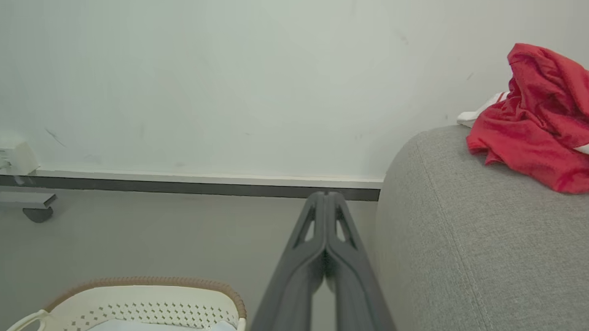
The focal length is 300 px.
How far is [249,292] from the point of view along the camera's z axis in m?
0.615

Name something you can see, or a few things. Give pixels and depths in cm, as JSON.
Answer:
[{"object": "basket", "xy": [146, 306], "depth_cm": 49.4}, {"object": "clothing", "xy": [556, 116], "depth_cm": 27.5}]

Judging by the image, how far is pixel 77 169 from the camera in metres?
0.938

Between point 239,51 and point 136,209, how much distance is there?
53.3 cm

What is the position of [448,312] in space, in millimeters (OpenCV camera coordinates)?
(128, 123, 229)

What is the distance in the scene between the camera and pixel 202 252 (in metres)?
0.721

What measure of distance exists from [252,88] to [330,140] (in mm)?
224

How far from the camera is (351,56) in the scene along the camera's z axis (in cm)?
65.0

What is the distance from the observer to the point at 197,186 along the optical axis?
0.902 metres

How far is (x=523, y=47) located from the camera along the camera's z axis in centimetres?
28.2

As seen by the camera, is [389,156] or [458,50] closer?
[458,50]

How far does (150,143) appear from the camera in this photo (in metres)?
0.851

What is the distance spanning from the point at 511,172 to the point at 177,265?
675 millimetres

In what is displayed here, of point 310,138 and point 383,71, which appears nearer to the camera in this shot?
point 383,71

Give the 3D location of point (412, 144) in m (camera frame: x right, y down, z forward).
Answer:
(0.184, -0.034, 0.455)

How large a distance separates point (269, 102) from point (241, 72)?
0.089m

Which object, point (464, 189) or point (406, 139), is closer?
point (464, 189)

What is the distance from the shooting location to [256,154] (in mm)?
819
